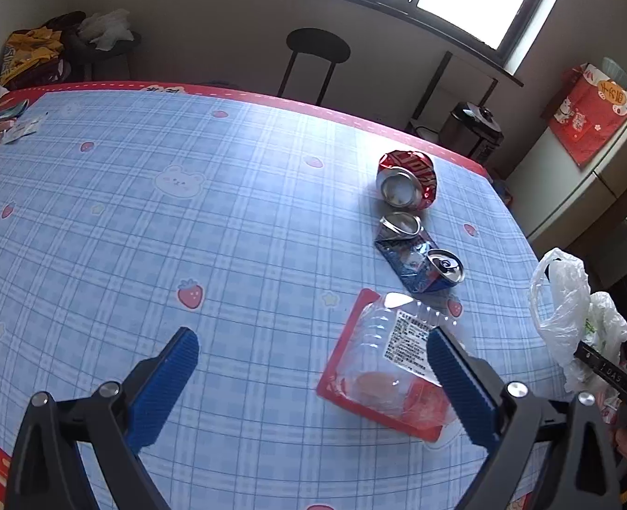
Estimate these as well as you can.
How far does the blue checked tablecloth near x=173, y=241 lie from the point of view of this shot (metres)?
0.27
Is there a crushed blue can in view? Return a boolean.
True
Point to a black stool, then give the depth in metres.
x=318, y=44, 0.85m
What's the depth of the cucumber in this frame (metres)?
Cucumber not found.
